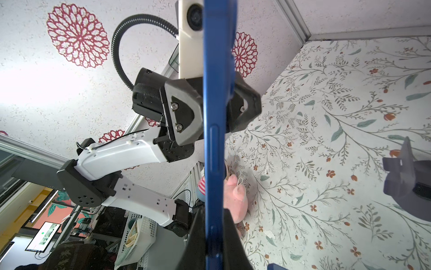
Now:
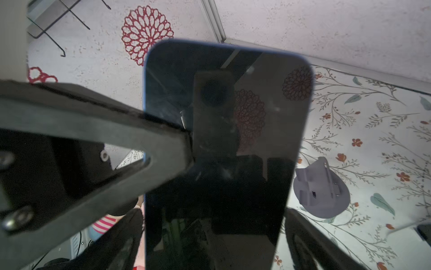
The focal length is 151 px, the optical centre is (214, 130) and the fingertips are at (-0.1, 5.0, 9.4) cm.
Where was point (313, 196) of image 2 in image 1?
[403, 185]
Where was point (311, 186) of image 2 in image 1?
[402, 176]
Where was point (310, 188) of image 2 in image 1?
[401, 179]
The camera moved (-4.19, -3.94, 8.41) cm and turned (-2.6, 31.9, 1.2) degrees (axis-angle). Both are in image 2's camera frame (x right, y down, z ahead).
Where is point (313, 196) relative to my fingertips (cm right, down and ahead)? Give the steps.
Same point in image 1: (403, 185)
Lens distortion: small
Corrected for the turn = (403, 185) rotated by (2.6, -31.9, -1.2) degrees = (267, 158)
Parallax in x = 267 - 313 = -46 px
Pixels from centre = 267 - 214 = 53 px
Depth = (focal length × move right - pixels from centre × move ahead) / parallax = (151 × (-4.19) - 53 × 8.41) / (-46) = (-632.69 - 445.73) / (-46) = -1078.42 / (-46) = 23.4 cm
Right of the camera ≈ 15.4 cm
Down from the camera ≈ 9.6 cm
From the fingertips = (right, down, depth) - fingertips = (15.4, 9.6, 23.4) - (-0.1, 5.0, 9.4) = (15.5, 4.6, 14.0) cm
Would closing now pinch that exact spot? no
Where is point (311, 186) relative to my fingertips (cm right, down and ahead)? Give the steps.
Same point in image 1: (402, 176)
Lens distortion: small
Corrected for the turn = (402, 176) rotated by (2.6, -31.9, -1.2) degrees = (267, 153)
Parallax in x = 267 - 311 = -44 px
Pixels from centre = 267 - 214 = 53 px
Depth = (focal length × move right - pixels from centre × move ahead) / parallax = (151 × (-4.19) - 53 × 8.41) / (-44) = (-632.69 - 445.73) / (-44) = -1078.42 / (-44) = 24.5 cm
Right of the camera ≈ 15.9 cm
Down from the camera ≈ 8.5 cm
From the fingertips = (right, down, depth) - fingertips = (15.9, 8.5, 24.5) - (-0.1, 5.0, 9.4) = (16.0, 3.5, 15.1) cm
Would closing now pinch that exact spot? no
